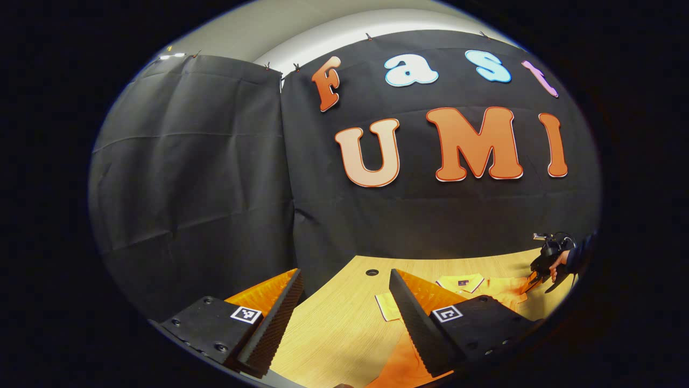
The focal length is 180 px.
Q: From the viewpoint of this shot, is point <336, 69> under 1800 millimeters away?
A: Yes
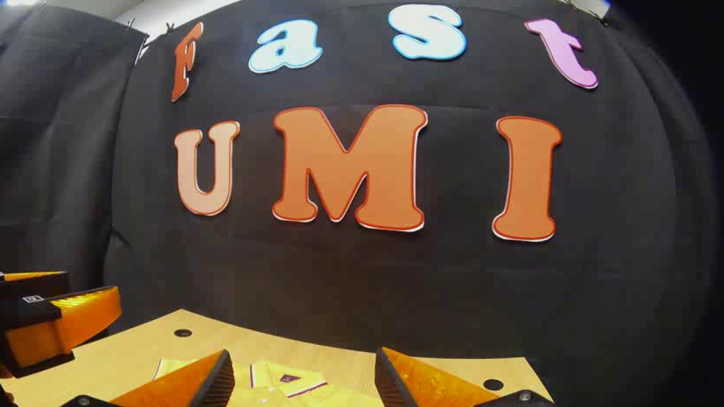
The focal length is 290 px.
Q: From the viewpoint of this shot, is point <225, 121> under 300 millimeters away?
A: No
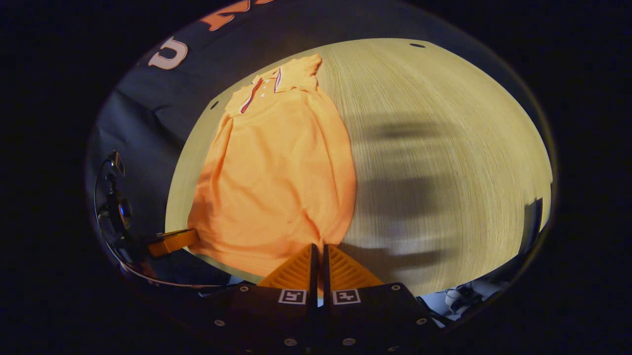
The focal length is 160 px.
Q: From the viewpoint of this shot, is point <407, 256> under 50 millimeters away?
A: No
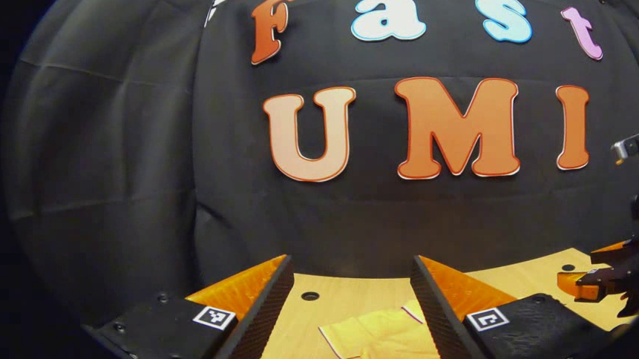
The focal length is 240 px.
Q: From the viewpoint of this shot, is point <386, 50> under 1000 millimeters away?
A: Yes
